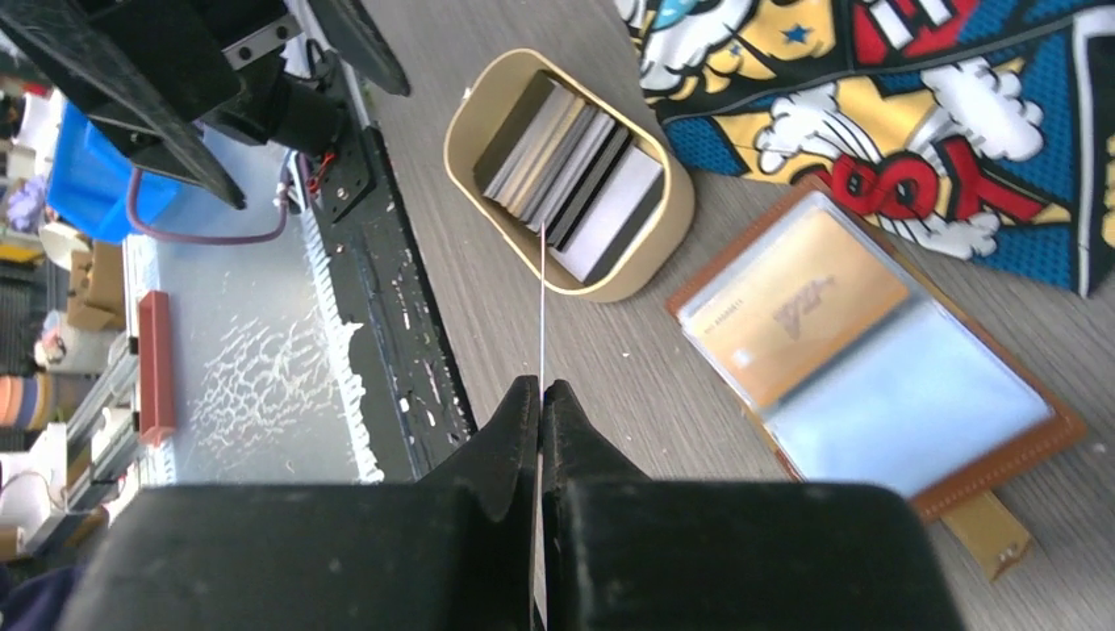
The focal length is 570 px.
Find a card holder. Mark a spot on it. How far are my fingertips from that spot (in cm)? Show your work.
Where the fingertips would meet: at (539, 391), depth ≈ 14.9 cm
Card holder: at (892, 401), depth ≈ 24.6 cm
Forward = object depth - fingertip depth = 24.6 - 14.9 = 9.7 cm
Right of the fingertips ≈ 15.1 cm
Down from the fingertips ≈ 1.6 cm
Total distance = sqrt(forward^2 + right^2 + down^2) = sqrt(9.7^2 + 15.1^2 + 1.6^2) = 18.0 cm
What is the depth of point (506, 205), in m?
0.381
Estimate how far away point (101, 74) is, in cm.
19.5
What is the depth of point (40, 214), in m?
3.812
